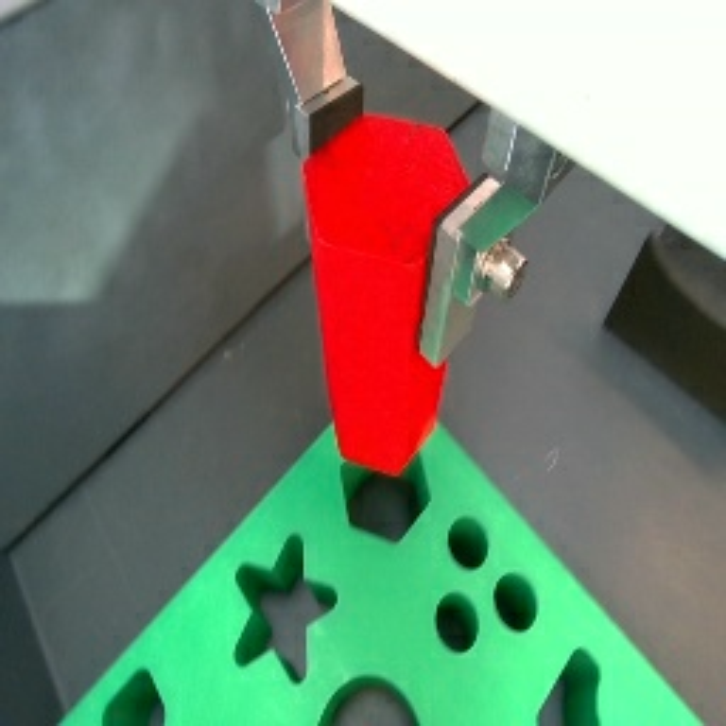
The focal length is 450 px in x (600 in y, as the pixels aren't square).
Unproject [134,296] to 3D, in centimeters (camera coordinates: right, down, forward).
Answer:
(-16.4, -3.9, 32.9)

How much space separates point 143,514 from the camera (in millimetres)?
313

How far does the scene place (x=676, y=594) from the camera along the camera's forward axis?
10.58 inches

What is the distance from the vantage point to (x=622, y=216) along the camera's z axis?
395 mm

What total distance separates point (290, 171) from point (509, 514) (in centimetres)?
26.8

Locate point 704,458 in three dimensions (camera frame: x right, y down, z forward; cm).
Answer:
(24.0, 4.7, 30.1)

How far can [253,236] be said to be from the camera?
36.7 cm

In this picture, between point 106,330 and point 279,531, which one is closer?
point 279,531

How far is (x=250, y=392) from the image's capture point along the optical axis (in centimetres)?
34.8

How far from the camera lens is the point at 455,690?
213 millimetres

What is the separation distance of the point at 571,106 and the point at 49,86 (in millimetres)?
348

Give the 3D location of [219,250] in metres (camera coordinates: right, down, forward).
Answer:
(-0.108, -0.069, 0.356)

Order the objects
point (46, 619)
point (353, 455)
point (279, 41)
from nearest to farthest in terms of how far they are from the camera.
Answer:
1. point (279, 41)
2. point (353, 455)
3. point (46, 619)

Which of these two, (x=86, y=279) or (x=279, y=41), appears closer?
(x=279, y=41)

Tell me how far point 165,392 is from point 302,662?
7.23 inches

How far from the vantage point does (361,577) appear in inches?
9.36

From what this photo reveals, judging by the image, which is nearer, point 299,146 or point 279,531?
point 299,146

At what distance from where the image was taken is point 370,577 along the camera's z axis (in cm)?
23.7

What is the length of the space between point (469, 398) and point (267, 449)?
0.499 ft

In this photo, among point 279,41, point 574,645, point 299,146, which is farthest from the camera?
point 574,645

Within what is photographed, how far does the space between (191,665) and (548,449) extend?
247 millimetres

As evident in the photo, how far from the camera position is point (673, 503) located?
291mm

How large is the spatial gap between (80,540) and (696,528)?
1.355 feet
